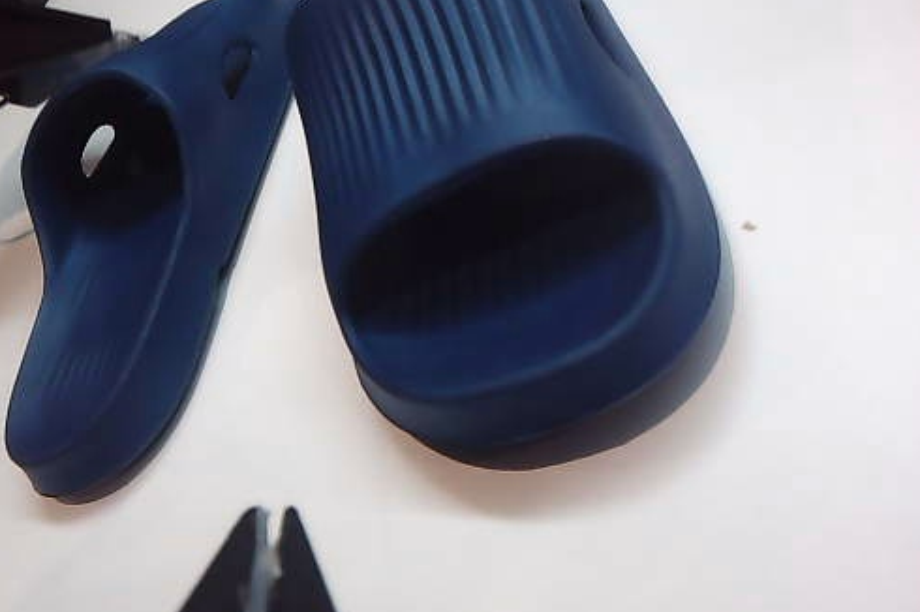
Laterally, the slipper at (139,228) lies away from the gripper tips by 9 centimeters to the left.
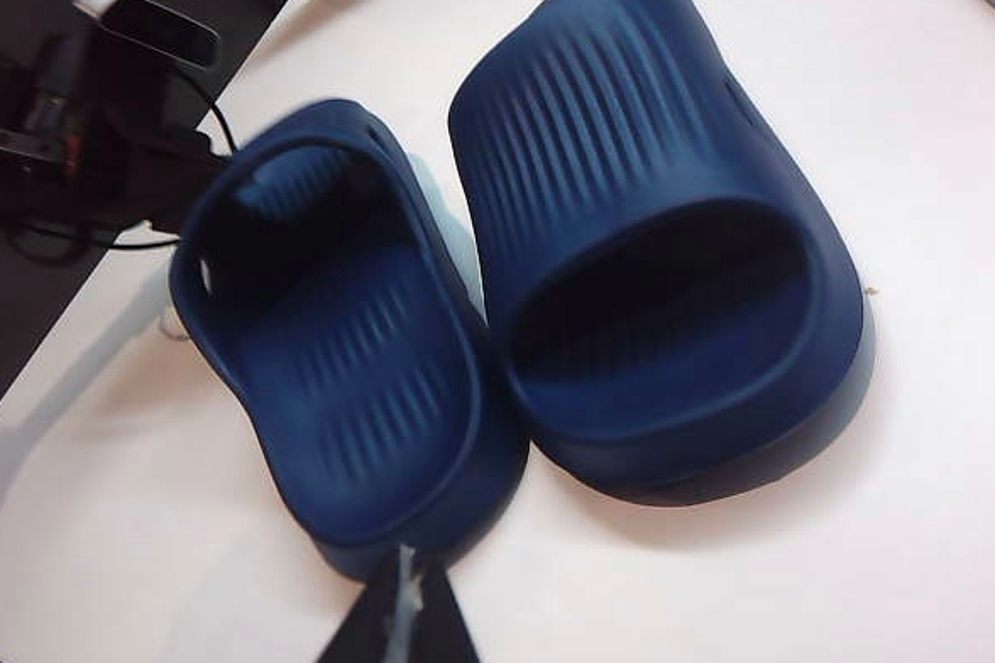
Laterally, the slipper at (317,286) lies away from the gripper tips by 7 centimeters to the left.
